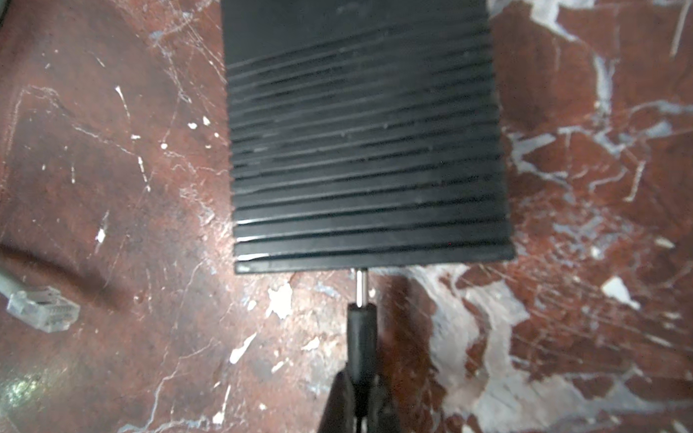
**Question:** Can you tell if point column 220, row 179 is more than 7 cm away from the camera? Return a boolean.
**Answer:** True

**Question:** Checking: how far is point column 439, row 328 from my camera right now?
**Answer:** Around 9.7 cm

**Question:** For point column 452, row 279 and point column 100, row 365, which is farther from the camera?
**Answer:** Point column 100, row 365

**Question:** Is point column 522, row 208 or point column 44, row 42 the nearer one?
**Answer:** Point column 522, row 208

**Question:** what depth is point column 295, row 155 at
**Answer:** Around 8.1 cm

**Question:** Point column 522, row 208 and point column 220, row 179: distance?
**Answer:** Around 9.8 cm

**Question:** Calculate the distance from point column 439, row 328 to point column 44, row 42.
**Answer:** Around 19.6 cm

